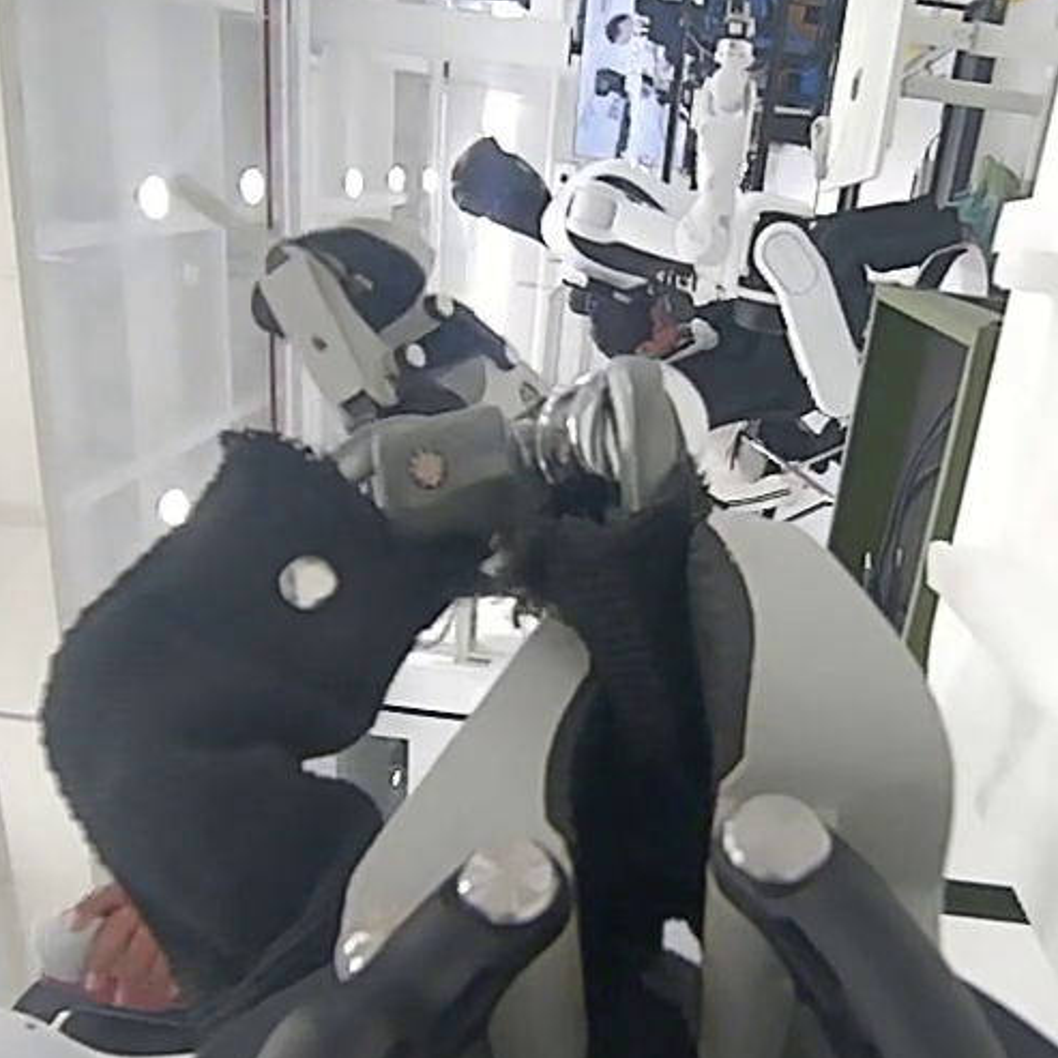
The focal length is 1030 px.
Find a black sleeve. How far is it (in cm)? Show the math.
Location: (192, 694)
Endpoints: (147, 921), (327, 461)
Apparent size = √((327 - 147)² + (921 - 461)²) = 494 px
Actual size ≈ 5.5 cm
Distance from the camera = focal length × actual size / apparent size = 1030 × 5.5 / 494 = 11.5 cm
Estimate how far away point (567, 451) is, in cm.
12.2
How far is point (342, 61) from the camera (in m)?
5.848
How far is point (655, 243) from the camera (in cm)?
226.7
